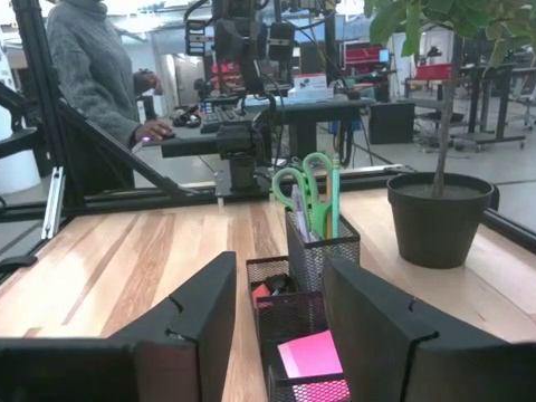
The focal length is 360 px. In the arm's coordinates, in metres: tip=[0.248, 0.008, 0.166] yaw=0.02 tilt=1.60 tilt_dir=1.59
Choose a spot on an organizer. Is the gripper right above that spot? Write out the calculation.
Organizer: at (307, 255)
Where the gripper would land: below the image
Offset right in the image ≈ 0.042 m
Offset up in the image ≈ 0.202 m
Image right, in the arm's axes = (cos(yaw), sin(yaw)) = (cos(0.02), sin(0.02)) = (1.000, 0.020)
Image up, in the arm's axes = (-sin(yaw), cos(yaw)) = (-0.020, 1.000)
Move = offset right × image right + offset up × image up = 0.042 × (1.000, 0.020) + 0.202 × (-0.020, 1.000) = (0.038, 0.203) m
Goal = tip + move = (0.248, 0.008) + (0.038, 0.203) = (0.286, 0.211) m
Distance to move = √(0.038² + 0.203²) = 0.207 m
Lined up (within 0.02 m)? 0.207 ≥ 0.02, so no
